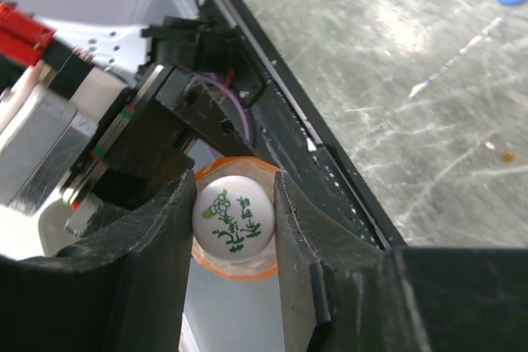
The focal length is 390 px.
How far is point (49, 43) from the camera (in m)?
0.135
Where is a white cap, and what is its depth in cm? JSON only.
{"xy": [233, 210], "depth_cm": 12.9}
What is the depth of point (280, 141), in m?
0.550
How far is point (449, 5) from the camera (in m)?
0.373
